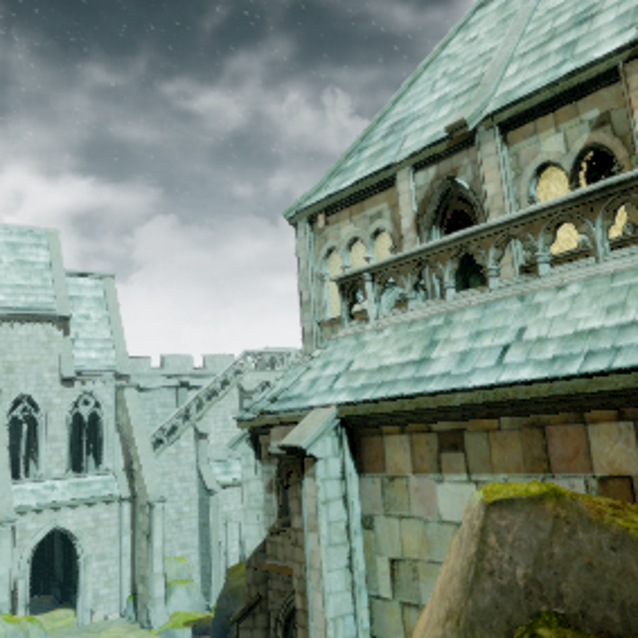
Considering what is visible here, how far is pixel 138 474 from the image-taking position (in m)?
38.4

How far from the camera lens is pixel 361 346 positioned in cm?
1352

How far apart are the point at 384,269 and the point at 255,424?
7.29 m

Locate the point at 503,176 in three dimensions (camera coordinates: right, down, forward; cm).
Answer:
(370, -287, 1404)

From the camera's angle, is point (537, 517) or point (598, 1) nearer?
point (537, 517)

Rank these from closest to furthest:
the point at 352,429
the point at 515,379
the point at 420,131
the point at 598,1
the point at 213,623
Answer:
the point at 515,379 < the point at 352,429 < the point at 598,1 < the point at 420,131 < the point at 213,623

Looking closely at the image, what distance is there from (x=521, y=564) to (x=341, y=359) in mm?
7252

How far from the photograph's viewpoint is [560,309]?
982cm

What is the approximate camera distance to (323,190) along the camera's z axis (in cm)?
2018

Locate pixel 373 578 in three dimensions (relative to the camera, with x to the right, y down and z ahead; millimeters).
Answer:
(911, 4161, 12339)

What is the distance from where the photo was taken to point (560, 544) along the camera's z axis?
677cm

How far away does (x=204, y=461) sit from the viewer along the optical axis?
146ft

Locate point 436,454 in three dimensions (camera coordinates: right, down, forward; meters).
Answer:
(1.79, 1.99, 11.16)

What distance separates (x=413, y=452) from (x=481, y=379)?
6.99 ft

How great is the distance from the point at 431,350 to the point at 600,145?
191 inches

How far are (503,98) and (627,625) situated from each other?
1065 cm

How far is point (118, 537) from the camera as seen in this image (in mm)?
40044

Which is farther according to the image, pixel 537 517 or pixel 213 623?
pixel 213 623

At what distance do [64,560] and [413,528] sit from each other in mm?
39028

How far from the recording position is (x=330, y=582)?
479 inches

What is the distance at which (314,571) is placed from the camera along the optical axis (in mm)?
12407

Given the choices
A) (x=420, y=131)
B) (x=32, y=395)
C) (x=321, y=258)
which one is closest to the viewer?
(x=420, y=131)
